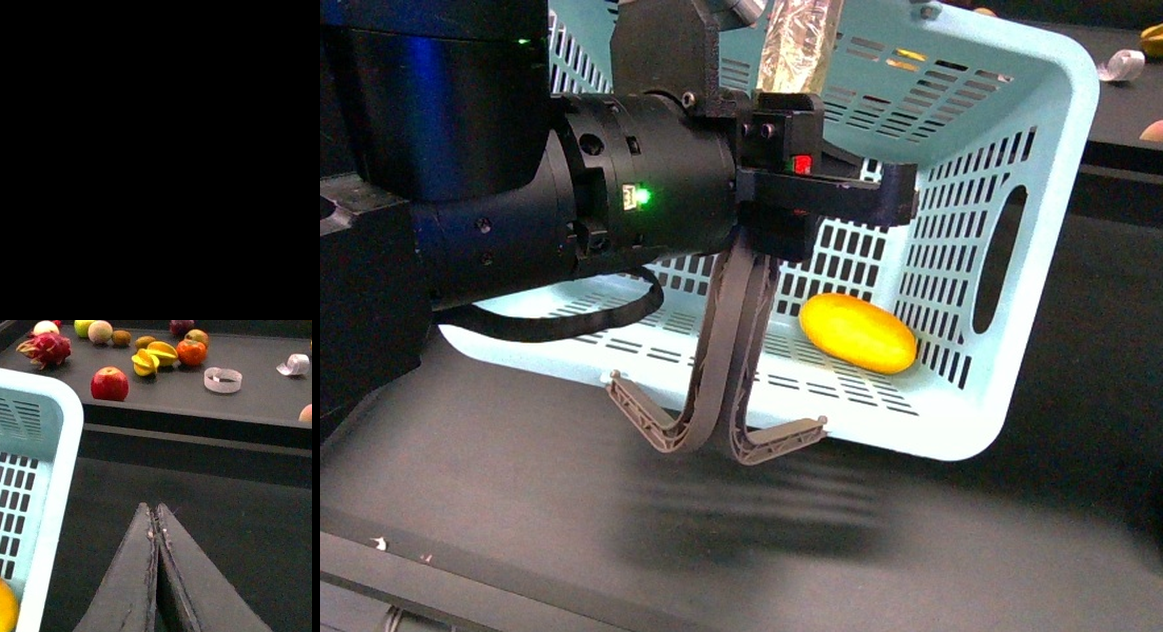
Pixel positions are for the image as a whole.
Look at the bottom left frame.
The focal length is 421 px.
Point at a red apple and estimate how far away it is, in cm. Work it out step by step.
Location: (110, 383)
Edges: (91, 383), (129, 383)
Apparent size = 129 - 91 = 38 px
Actual size: about 9.7 cm
Distance from the camera = focal length * actual size / apparent size = 421 * 9.7 / 38 = 107.5 cm
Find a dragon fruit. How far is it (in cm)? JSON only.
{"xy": [45, 351], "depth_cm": 125.0}
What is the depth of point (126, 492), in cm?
74.7
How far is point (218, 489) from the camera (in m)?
0.753
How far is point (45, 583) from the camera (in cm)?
33.7
